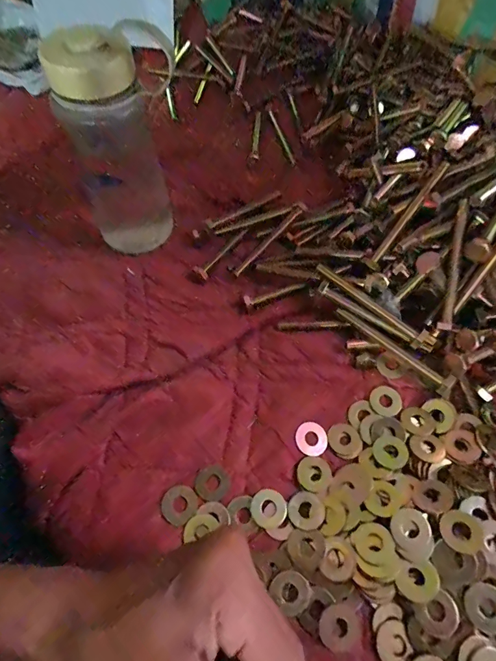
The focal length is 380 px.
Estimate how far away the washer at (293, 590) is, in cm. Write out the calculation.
Edge pixels: (278, 573), (304, 610)
Actual size ≈ 2.8 cm
Size in pixels = √((304 - 278)² + (610 - 573)²) = 45 px
Distance = focal length × actual size / size in pixels = 380 × 2.8 / 45 = 23.6 cm
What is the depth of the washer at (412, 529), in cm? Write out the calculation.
Edge pixels: (411, 508), (411, 556)
Actual size ≈ 3.1 cm
Size in pixels = 556 - 508 = 48 px
Distance = focal length × actual size / size in pixels = 380 × 3.1 / 48 = 24.5 cm
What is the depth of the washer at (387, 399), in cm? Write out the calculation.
Edge pixels: (368, 401), (402, 401)
Actual size ≈ 2.6 cm
Size in pixels = 402 - 368 = 34 px
Distance = focal length × actual size / size in pixels = 380 × 2.6 / 34 = 29.1 cm
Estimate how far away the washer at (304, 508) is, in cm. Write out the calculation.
Edge pixels: (306, 491), (306, 531)
Actual size ≈ 2.7 cm
Size in pixels = 531 - 491 = 40 px
Distance = focal length × actual size / size in pixels = 380 × 2.7 / 40 = 25.6 cm
